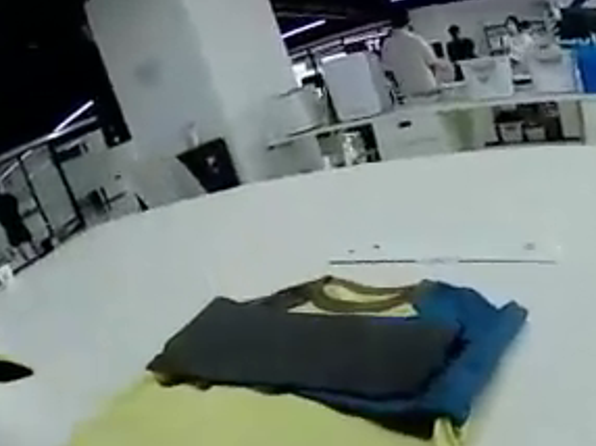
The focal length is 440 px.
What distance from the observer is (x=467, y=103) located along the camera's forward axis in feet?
7.101

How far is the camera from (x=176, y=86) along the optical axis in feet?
9.562

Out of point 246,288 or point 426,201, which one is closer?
point 246,288

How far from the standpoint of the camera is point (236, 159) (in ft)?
9.420

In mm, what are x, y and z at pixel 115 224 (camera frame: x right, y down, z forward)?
(-731, -19, 1670)

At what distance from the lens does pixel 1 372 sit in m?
0.344

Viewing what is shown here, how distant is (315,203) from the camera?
926mm

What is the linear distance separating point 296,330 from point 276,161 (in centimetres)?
272.2

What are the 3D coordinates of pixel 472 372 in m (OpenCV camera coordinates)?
(0.122, 0.098, 0.273)

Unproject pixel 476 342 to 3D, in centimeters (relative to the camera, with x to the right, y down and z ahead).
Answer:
(13.8, 8.6, 30.7)

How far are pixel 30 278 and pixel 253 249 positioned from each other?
100.4cm

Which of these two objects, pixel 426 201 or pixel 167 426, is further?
pixel 426 201

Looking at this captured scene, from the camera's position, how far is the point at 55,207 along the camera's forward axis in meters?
5.503

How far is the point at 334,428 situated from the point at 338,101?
7.990 feet

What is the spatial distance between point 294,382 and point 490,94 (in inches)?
87.33

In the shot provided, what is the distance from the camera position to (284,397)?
32.2 cm

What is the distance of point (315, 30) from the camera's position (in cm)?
603.2

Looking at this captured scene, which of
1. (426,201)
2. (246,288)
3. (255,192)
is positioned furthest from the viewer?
(255,192)

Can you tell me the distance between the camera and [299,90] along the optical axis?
2.649 m

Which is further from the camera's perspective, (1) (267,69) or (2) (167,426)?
(1) (267,69)

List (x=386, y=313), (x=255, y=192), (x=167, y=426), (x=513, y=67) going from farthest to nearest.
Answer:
(x=513, y=67), (x=255, y=192), (x=386, y=313), (x=167, y=426)

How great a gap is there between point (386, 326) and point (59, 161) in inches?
245.66

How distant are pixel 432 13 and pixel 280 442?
7062 millimetres
